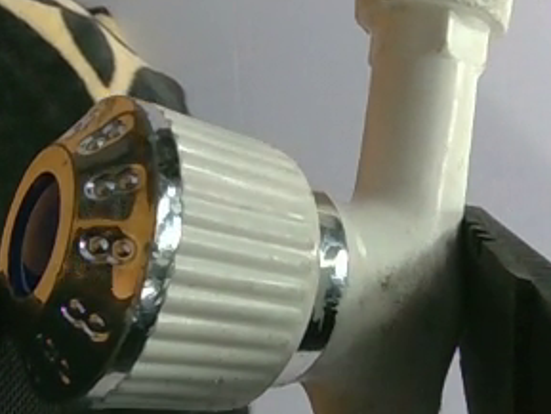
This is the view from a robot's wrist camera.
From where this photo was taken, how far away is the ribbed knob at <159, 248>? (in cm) 9.3cm
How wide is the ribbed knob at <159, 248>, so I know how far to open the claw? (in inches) 1.6in
